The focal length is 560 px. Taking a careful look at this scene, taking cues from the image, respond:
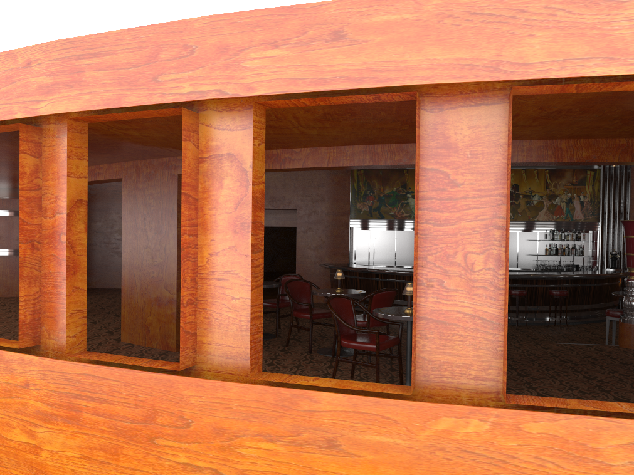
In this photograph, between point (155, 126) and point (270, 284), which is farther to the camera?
point (270, 284)

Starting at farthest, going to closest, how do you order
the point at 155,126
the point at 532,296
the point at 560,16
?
the point at 532,296
the point at 155,126
the point at 560,16

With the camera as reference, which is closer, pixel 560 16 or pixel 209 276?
pixel 560 16

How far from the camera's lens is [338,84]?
2682 mm

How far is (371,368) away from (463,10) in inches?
157

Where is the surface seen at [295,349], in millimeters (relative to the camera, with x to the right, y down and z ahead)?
(-263, 1342, 6642)

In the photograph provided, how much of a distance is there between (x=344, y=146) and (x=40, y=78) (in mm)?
2849

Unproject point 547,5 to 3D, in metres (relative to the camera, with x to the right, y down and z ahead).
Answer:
(1.00, -1.01, 2.44)

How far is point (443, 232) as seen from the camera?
9.02 ft

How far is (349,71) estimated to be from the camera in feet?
8.74

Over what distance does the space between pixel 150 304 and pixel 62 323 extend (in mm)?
3060

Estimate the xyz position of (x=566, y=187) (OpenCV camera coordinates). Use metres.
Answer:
(6.31, -1.26, 14.07)

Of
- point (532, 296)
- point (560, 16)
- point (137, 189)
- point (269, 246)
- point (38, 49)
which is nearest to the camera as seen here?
point (560, 16)

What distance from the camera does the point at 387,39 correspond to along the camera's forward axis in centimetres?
261

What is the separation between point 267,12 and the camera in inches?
110

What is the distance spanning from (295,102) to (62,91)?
1454mm

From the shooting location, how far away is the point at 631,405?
8.24 feet

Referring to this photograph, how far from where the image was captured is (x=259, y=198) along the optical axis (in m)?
2.97

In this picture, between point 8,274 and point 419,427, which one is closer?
point 419,427

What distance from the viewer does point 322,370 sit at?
5610 mm

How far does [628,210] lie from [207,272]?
43.7ft

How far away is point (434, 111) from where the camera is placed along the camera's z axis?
2762 millimetres

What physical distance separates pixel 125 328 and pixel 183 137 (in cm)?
454
